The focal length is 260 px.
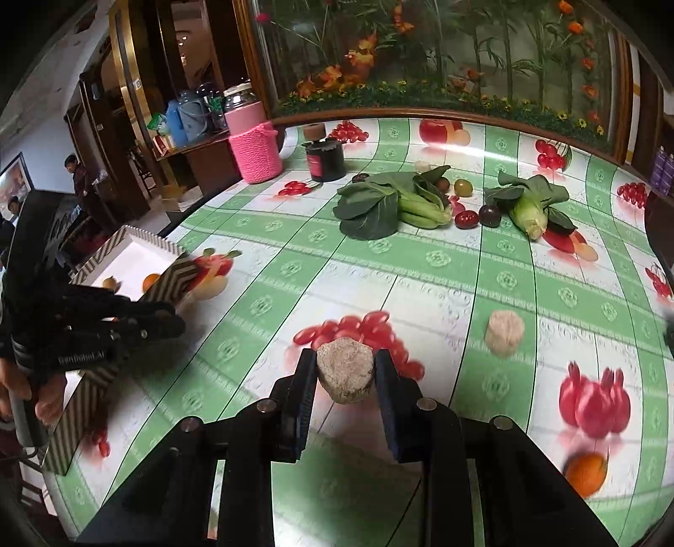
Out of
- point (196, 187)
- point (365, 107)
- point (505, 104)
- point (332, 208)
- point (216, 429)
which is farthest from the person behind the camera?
point (196, 187)

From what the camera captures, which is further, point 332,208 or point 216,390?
point 332,208

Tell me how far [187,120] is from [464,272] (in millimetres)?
1639

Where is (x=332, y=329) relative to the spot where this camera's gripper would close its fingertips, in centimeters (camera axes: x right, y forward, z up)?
(-1.0, 6.1, 0.7)

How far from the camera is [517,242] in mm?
230

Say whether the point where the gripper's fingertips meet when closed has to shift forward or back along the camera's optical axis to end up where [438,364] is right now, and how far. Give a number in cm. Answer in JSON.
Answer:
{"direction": "forward", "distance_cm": 3.0}

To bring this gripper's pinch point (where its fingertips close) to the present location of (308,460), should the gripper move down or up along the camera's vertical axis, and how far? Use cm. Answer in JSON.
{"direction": "down", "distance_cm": 6.4}

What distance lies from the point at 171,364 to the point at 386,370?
19.1 centimetres

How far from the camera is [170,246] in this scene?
0.254 metres

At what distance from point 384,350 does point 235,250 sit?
0.762 feet

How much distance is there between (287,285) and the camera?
9.03 inches

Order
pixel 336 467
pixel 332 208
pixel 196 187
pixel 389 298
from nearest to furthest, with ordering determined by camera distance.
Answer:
pixel 336 467 < pixel 389 298 < pixel 332 208 < pixel 196 187

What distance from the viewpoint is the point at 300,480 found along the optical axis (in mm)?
119

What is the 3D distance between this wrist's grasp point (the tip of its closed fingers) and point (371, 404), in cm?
4.2

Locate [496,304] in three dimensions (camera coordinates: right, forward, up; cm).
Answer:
(12.1, 18.2, -1.2)

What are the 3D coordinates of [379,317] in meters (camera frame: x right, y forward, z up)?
(0.026, 0.192, -0.020)

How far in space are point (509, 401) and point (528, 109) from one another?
3.963ft

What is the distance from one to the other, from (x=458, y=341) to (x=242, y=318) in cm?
17.3

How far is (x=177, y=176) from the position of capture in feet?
5.252

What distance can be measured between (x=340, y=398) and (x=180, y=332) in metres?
0.144

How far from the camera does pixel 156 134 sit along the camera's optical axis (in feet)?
4.130

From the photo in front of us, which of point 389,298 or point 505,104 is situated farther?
point 505,104

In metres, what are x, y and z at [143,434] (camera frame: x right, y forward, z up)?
(-0.161, 0.136, -0.116)

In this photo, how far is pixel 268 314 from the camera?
0.209 m

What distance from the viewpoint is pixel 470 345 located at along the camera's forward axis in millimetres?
163

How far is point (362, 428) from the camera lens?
0.138 meters

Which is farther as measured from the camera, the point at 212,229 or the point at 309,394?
the point at 212,229
